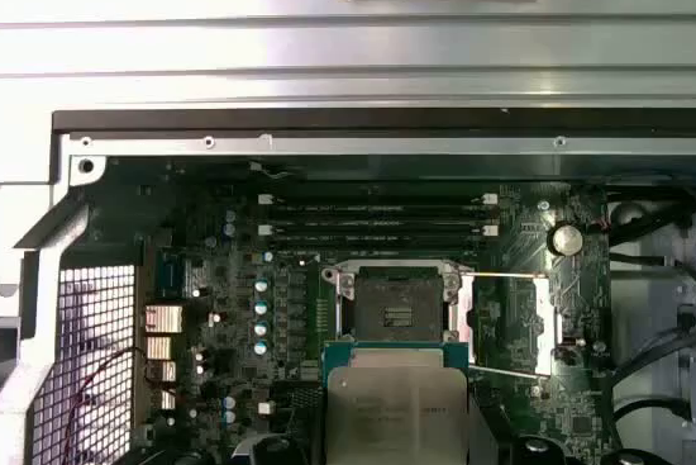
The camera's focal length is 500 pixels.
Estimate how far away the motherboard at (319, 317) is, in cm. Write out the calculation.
Actual size ≈ 30.0 cm
Edge pixels: (147, 315), (609, 321)
Size in the image = √((609 − 147)² + (321 − 315)²) = 462 px
Depth = focal length × actual size / size in the image = 500 × 30.0 / 462 = 32.5 cm
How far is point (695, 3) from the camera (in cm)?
36.9
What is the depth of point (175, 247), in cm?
34.2
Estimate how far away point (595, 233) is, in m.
0.338
